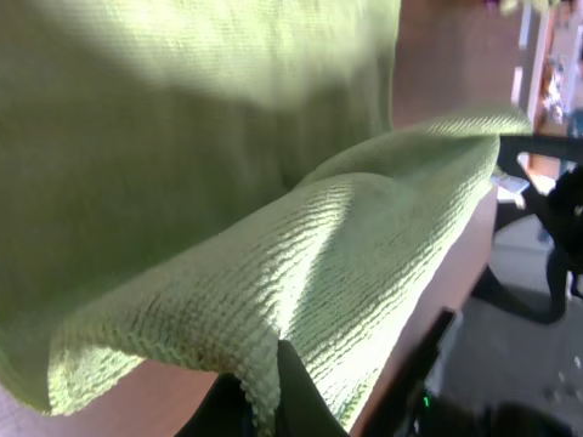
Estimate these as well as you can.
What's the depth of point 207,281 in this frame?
Estimated at 97 mm.
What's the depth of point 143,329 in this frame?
Estimated at 93 mm.
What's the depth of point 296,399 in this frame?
Estimated at 64 mm.
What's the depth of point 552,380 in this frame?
Estimated at 2725 mm.
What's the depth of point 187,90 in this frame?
Estimated at 165 mm.
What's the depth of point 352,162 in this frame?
Estimated at 219 mm.
